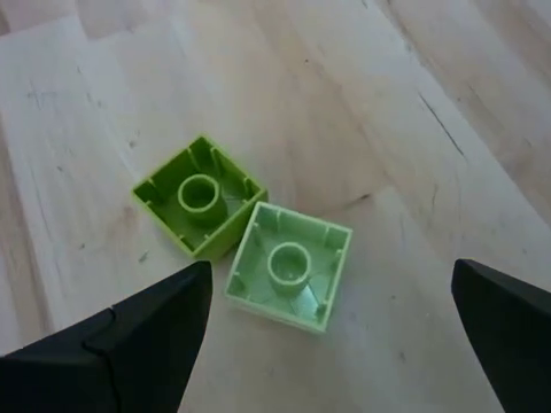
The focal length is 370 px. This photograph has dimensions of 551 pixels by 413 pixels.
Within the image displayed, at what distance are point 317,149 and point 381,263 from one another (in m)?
0.052

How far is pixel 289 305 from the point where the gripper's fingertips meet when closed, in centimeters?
1.6

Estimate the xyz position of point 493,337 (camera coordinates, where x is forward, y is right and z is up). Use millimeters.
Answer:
(84, 52, -31)

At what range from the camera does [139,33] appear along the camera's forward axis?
7.01 inches

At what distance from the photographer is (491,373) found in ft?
0.281

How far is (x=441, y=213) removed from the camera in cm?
14.0

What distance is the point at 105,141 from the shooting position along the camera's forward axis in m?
0.156

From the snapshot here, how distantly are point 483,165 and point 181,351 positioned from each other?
0.436 feet

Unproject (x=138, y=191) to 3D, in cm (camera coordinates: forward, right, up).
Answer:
(12.2, -4.3, 0.5)

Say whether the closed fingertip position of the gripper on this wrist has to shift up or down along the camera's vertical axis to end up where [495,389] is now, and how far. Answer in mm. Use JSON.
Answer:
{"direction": "down", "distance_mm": 24}

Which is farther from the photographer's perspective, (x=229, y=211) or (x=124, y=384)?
(x=229, y=211)

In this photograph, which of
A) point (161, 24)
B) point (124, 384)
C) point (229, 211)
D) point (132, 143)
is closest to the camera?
point (124, 384)

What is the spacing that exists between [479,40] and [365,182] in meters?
0.099

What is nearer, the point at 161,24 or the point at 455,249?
the point at 455,249

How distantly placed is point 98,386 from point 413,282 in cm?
10.5

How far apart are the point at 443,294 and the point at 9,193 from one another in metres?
0.166

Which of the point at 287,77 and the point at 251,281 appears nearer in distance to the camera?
the point at 251,281

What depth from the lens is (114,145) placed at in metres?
0.155

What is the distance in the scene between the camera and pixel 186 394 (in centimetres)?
11.9

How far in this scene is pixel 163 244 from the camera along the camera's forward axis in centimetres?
13.8

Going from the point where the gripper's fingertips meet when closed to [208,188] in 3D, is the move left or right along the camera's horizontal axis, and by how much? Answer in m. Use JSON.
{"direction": "left", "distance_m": 0.040}

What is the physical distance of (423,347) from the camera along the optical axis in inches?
4.79

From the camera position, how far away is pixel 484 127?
15.4cm

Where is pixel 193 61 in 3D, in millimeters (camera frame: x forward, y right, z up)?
(171, -37, 66)

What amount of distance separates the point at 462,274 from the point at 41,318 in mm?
135

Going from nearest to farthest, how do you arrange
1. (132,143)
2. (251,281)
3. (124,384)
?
(124,384)
(251,281)
(132,143)

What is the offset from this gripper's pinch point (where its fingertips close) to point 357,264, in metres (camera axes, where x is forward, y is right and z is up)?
(0.025, 0.012, -0.001)
